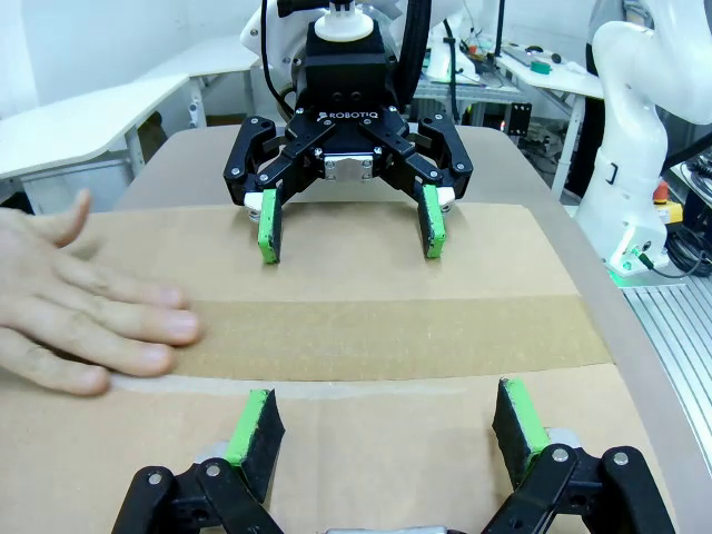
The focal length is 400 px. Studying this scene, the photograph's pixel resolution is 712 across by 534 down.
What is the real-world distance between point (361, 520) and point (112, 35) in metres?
2.16

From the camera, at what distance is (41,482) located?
108 mm

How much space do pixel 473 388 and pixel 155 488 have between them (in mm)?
132

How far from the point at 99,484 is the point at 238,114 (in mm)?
2907

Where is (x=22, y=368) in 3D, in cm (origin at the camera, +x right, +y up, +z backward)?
(-16.0, -4.6, -14.2)

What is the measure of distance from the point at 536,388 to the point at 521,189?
40.7 cm

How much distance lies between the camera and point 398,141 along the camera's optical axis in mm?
244

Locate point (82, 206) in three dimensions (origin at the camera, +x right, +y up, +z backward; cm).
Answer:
(-17.8, 4.3, -21.8)

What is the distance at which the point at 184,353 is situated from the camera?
181mm

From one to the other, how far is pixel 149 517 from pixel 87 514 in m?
0.06

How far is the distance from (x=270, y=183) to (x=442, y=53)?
1.53m

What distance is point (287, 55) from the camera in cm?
27.3

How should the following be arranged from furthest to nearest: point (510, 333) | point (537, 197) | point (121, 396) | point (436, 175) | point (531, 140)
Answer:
point (531, 140) → point (537, 197) → point (436, 175) → point (510, 333) → point (121, 396)

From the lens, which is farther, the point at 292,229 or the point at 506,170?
the point at 506,170

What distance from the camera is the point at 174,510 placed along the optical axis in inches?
3.43

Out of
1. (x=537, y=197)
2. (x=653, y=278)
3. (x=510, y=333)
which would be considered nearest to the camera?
(x=510, y=333)

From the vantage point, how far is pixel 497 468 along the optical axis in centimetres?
12.8

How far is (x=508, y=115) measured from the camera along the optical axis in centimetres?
149.1

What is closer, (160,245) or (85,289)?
(85,289)

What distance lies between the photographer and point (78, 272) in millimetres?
178

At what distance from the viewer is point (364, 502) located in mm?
128

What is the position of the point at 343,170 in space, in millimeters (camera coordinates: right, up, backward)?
(-8, 65, -252)
